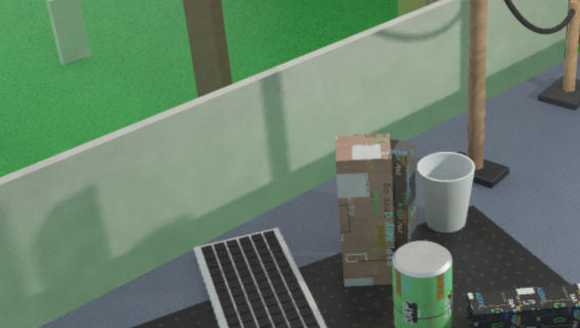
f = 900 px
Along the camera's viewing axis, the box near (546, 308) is 1.11 metres out.
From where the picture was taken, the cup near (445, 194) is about 1.29 metres away.
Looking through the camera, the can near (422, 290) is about 1.09 metres away.
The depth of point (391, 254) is 1.22 metres.
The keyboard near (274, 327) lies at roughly 1.17 metres from the camera.
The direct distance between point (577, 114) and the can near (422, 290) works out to 0.68 metres.
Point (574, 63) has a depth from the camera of 1.63 metres.
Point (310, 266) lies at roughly 1.29 metres from the camera.
